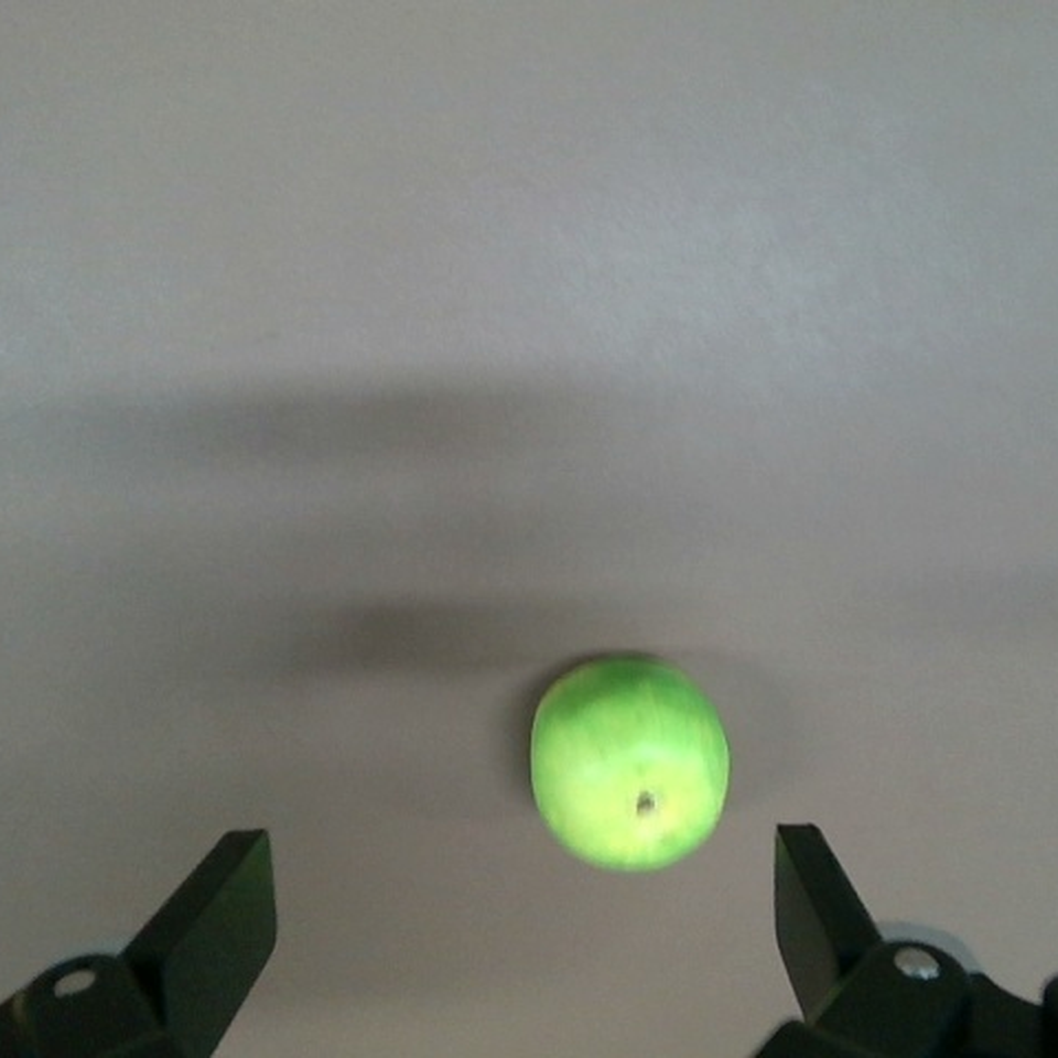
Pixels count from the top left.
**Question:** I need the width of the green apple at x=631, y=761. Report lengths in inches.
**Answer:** Around 2.9 inches across.

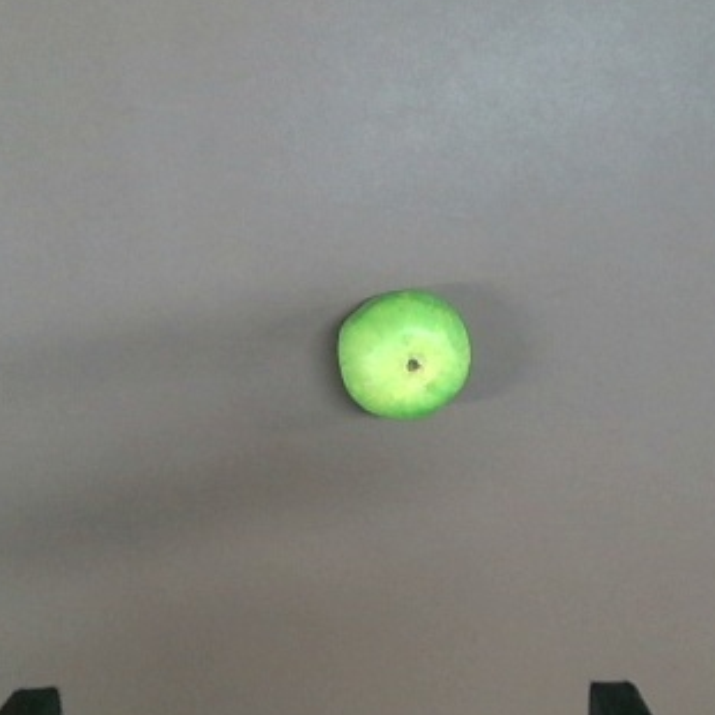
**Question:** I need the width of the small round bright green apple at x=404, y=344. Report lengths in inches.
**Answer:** Around 2.9 inches across.

